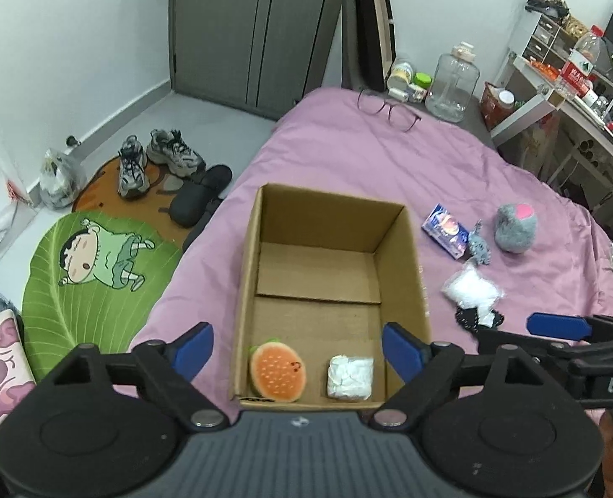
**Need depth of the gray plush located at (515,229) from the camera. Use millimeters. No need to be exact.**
About 402 mm.

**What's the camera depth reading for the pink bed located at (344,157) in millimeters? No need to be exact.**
About 488 mm.

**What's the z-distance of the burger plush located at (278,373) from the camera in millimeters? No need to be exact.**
About 258 mm.

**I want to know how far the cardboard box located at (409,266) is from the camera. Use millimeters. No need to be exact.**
About 289 mm.

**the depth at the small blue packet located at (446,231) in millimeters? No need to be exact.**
About 415 mm.

